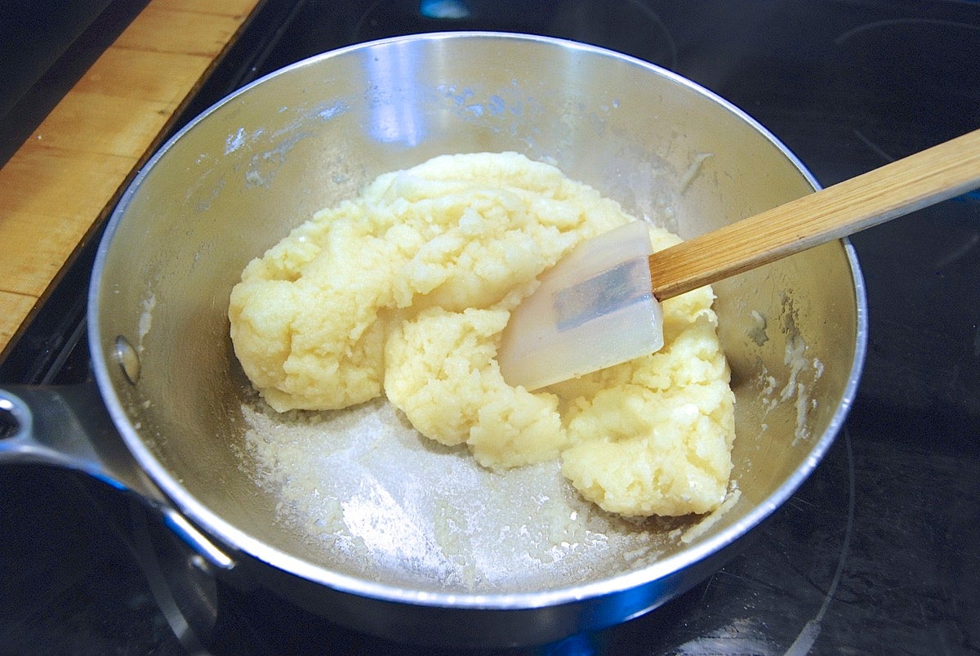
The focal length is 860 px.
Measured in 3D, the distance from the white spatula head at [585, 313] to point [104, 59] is 217mm.
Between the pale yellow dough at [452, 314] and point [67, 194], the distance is 137mm.
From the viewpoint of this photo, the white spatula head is 271mm away.
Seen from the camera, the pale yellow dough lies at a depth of 277mm.
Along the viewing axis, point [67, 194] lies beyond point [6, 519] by 39mm.
